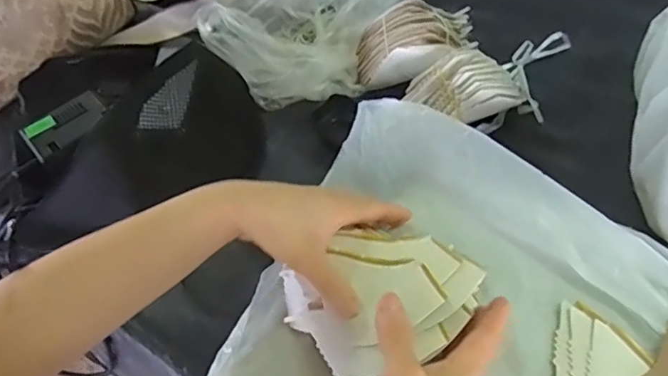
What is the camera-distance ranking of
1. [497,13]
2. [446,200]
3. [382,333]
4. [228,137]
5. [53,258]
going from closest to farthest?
1. [382,333]
2. [53,258]
3. [446,200]
4. [228,137]
5. [497,13]

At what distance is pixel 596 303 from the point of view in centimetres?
42.1

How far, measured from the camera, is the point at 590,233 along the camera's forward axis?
0.449m

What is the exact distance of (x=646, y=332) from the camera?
40.6 cm

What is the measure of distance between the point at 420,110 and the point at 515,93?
0.120m

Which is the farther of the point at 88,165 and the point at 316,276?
the point at 88,165

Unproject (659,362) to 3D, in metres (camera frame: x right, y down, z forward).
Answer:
(0.232, 0.125, 0.386)

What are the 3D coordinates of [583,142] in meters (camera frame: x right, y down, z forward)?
(0.259, -0.045, 0.579)

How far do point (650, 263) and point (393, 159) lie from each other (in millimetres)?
226

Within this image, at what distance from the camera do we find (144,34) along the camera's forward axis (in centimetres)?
71.2

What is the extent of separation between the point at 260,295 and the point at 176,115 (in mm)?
203

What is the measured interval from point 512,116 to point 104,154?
40.5 cm

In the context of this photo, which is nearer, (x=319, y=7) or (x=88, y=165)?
(x=88, y=165)

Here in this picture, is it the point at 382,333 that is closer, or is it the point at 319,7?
the point at 382,333

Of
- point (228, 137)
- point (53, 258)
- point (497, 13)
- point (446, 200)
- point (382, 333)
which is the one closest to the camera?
point (382, 333)

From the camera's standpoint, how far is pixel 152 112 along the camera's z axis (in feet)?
1.741

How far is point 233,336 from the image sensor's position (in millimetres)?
421

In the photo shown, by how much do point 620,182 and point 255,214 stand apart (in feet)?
1.262

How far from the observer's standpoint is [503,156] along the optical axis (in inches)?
18.60

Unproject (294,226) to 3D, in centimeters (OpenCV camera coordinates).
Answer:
(-2.7, 2.8, 38.7)

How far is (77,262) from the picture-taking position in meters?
0.360

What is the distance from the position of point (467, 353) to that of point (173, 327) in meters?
0.259

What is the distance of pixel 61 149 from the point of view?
498 millimetres
